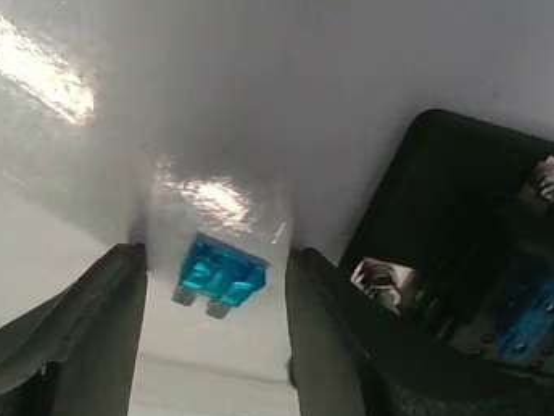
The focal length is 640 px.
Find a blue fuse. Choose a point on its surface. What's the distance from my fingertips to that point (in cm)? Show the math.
Where the fingertips would meet: at (202, 260), depth ≈ 14.9 cm
Blue fuse: at (216, 271), depth ≈ 14.9 cm
Forward = object depth - fingertip depth = 14.9 - 14.9 = 0.0 cm
Right of the fingertips ≈ 0.3 cm
Down from the fingertips ≈ 0.3 cm
Distance = √(forward² + right² + down²) = √(0.0² + 0.3² + 0.3²) = 0.4 cm
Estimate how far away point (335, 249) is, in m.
0.148
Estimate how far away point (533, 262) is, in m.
0.126
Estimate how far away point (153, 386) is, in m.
0.175
